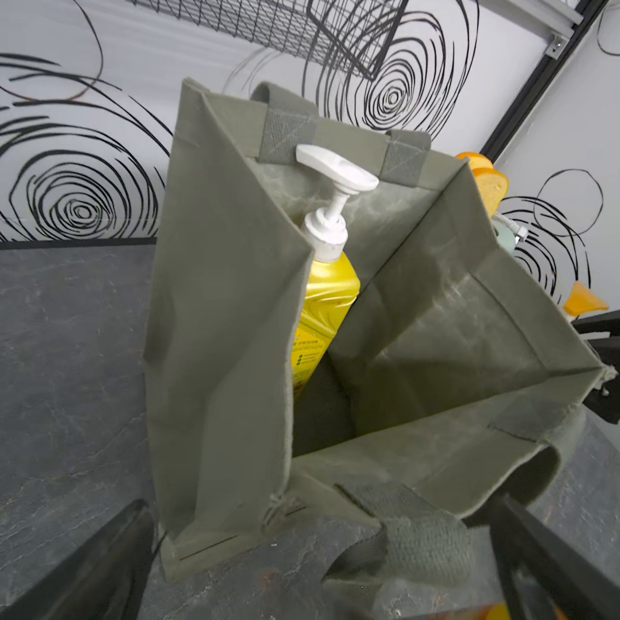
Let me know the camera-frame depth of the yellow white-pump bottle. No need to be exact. 11 inches.
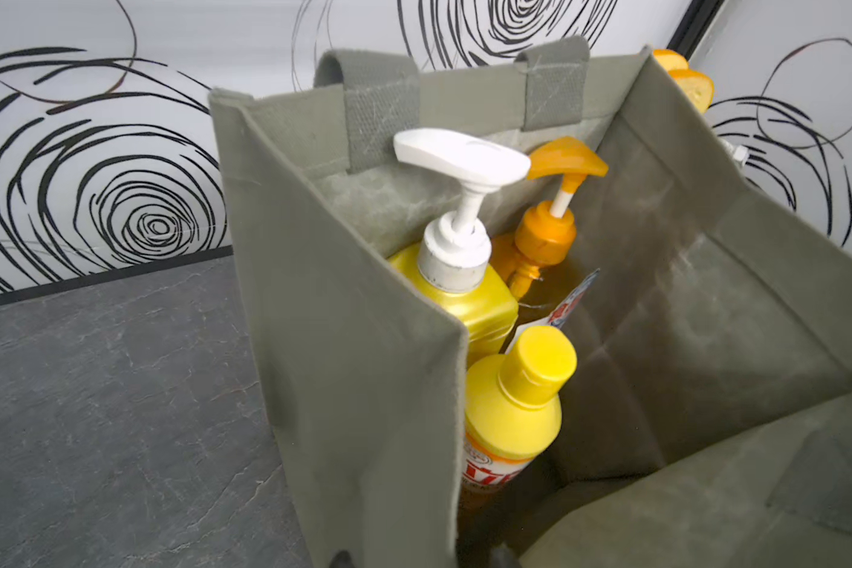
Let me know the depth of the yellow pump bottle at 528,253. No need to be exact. 10 inches.
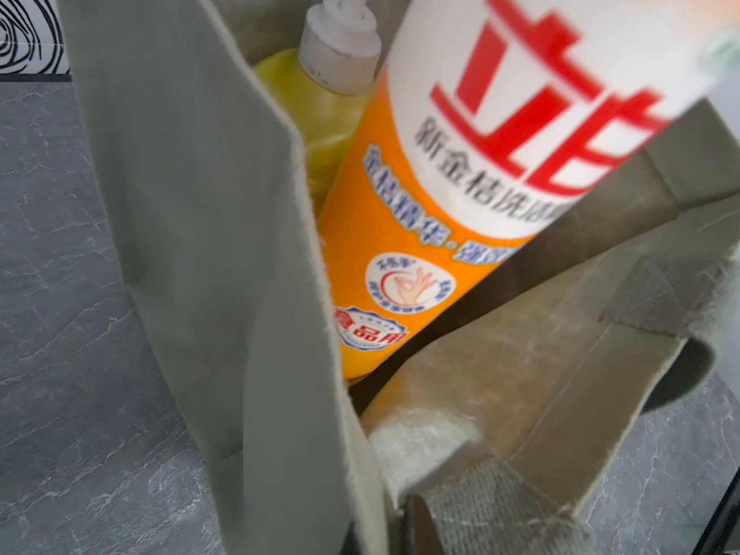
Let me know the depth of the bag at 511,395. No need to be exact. 5 inches.
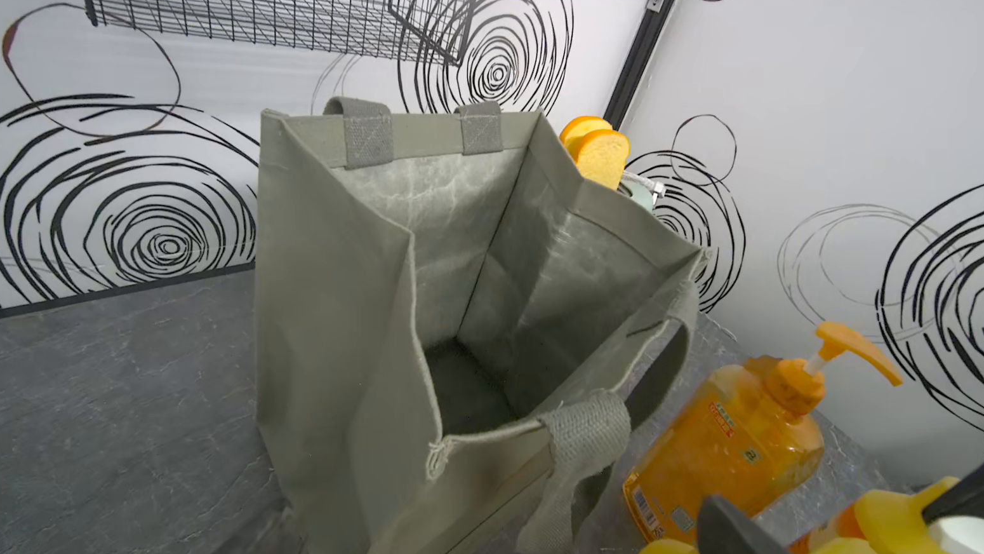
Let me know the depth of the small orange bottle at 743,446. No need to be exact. 13 inches.
